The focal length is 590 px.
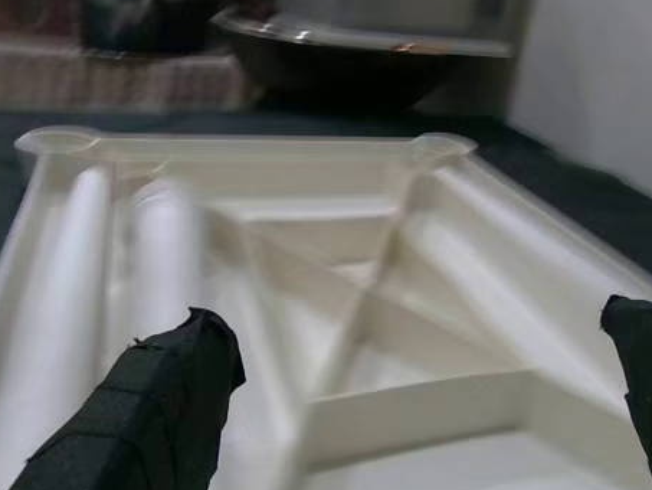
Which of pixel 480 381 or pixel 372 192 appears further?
pixel 372 192

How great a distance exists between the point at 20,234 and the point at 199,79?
0.640 m

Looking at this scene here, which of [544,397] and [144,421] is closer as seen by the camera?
[144,421]

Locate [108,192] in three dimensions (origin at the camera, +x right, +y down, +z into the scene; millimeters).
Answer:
(-139, -33, 391)

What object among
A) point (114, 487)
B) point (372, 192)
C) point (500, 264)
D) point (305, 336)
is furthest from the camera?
point (372, 192)

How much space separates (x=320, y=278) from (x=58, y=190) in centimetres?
19.3

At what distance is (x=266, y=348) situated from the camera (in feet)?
0.926

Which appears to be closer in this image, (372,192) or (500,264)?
(500,264)

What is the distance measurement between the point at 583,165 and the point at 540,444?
1.562 ft

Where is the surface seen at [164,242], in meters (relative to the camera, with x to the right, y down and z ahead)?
(-0.083, -0.001, 0.311)

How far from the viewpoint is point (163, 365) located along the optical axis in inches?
3.09

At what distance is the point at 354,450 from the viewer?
0.777 ft

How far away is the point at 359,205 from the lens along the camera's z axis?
455 mm

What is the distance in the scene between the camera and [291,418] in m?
0.233

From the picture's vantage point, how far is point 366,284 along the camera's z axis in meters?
0.302

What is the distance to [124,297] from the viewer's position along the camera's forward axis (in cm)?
27.7

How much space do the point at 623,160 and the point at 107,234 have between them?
521 millimetres

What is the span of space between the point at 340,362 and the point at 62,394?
117 millimetres

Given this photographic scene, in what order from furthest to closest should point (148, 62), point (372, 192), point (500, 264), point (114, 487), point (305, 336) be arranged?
point (148, 62), point (372, 192), point (500, 264), point (305, 336), point (114, 487)

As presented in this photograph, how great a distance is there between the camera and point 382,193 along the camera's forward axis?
1.561ft

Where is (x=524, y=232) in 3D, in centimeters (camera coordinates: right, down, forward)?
(13.3, -0.8, 38.1)

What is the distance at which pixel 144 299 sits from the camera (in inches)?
10.40

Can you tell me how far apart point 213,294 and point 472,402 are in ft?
0.478
